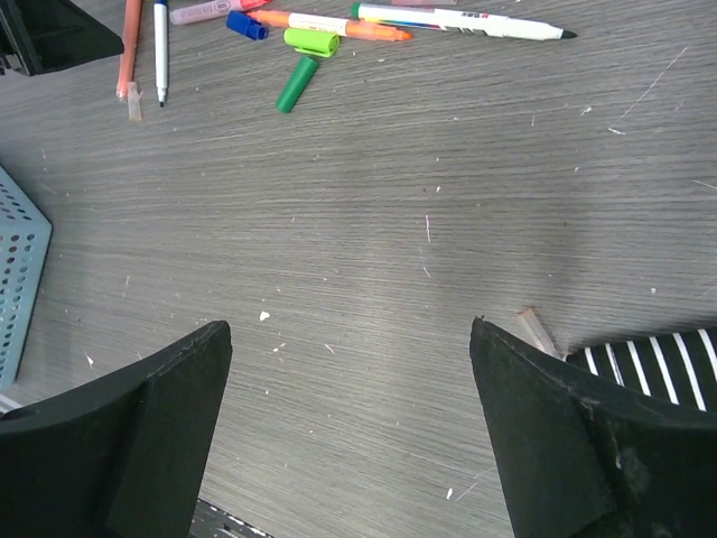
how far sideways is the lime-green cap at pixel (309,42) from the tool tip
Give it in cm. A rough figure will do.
left by 3
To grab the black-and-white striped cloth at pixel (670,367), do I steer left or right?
right
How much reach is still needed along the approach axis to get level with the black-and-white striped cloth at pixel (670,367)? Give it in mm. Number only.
14
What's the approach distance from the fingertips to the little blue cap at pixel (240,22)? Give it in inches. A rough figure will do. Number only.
10
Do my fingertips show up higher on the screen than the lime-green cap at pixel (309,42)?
no
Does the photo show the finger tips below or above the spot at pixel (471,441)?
above
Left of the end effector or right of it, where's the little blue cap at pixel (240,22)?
left
